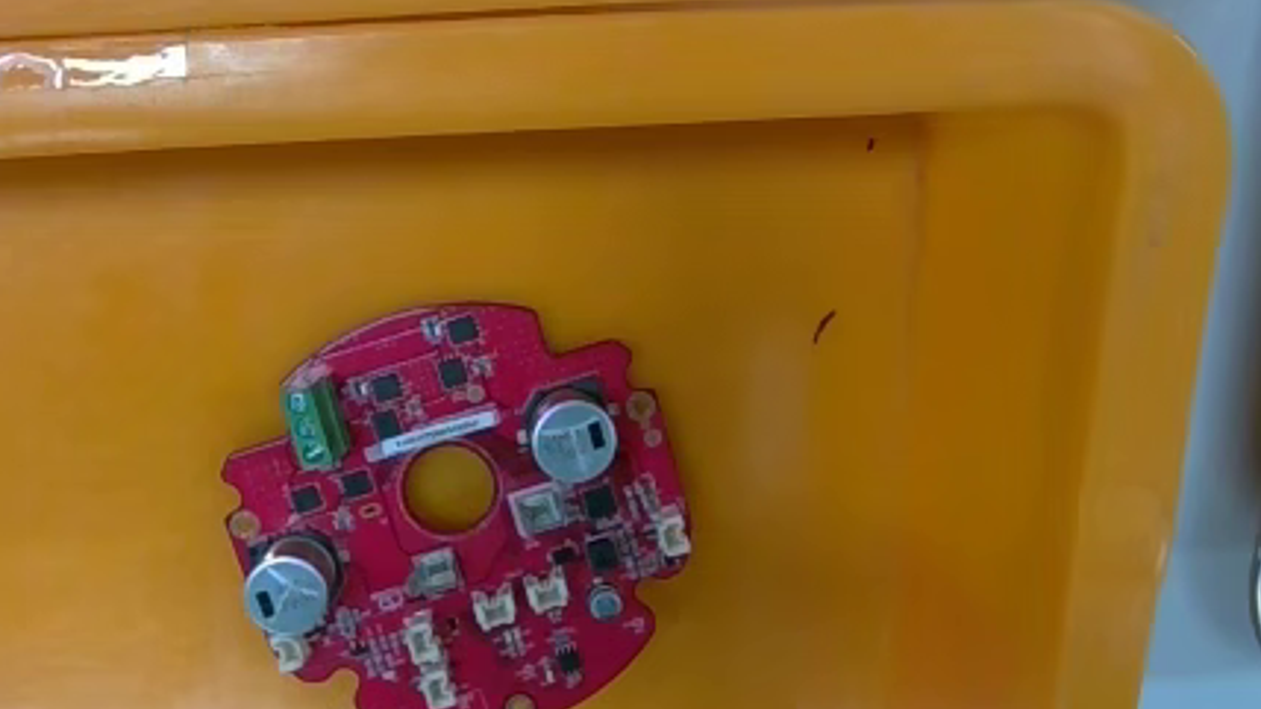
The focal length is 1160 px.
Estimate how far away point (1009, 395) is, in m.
0.206
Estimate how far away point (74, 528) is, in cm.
23.9
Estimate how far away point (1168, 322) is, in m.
0.177
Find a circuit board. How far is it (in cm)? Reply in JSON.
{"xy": [327, 542], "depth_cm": 23.4}
